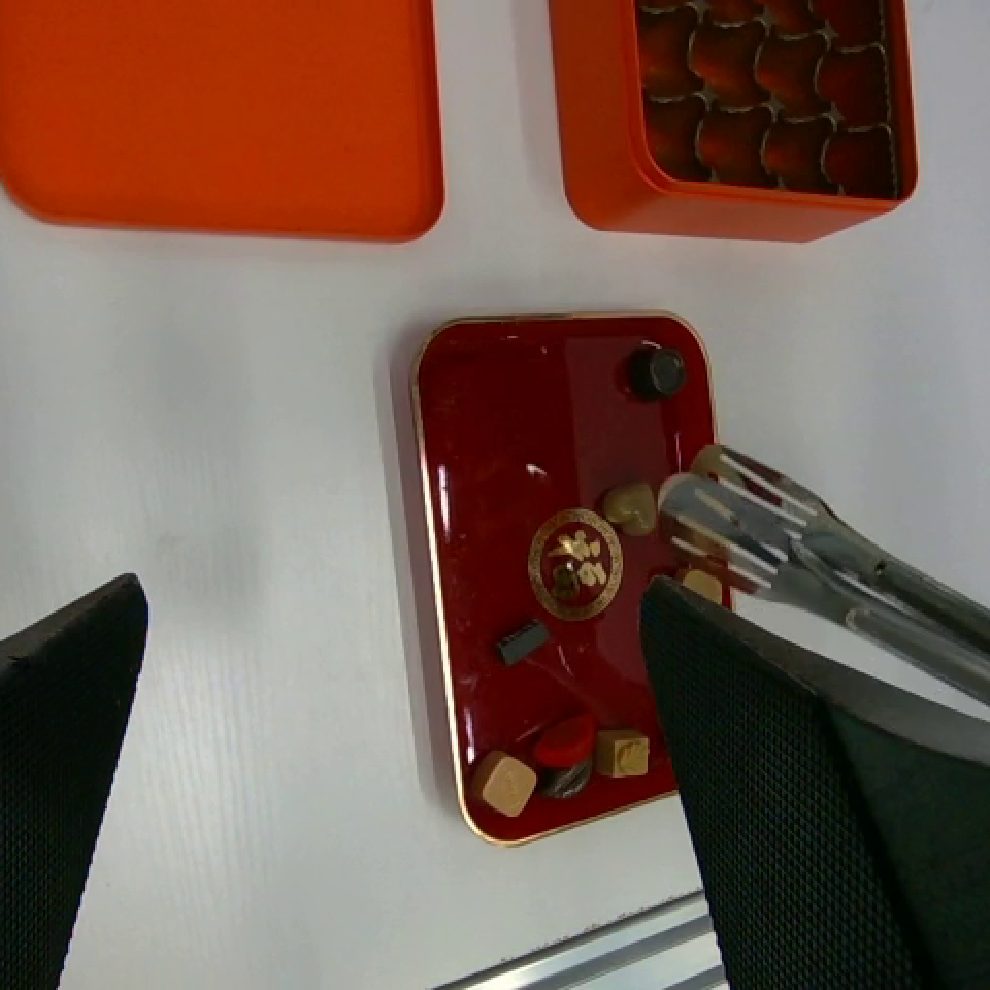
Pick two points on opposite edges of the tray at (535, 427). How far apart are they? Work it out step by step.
Physical size ~ 24.0 cm
Opposite edges: (554, 317), (604, 816)
Apparent size = sqrt((604 - 554)**2 + (816 - 317)**2) = 501 px
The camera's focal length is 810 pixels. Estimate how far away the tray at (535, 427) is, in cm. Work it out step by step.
Distance = focal length * physical size / apparent size = 810 * 24.0 / 501 = 38.8 cm
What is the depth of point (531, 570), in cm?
38.9
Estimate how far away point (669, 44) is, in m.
0.38
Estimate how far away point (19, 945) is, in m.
0.10
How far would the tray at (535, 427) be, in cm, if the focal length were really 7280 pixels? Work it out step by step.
Distance = focal length * physical size / apparent size = 7280 * 24.0 / 501 = 348.7 cm
